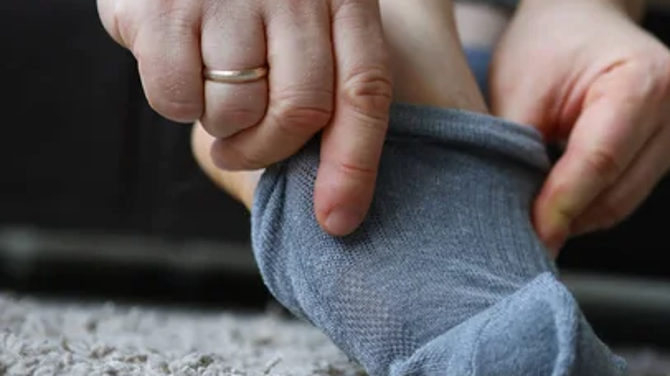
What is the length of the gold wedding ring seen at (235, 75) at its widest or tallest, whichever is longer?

About 21 millimetres.

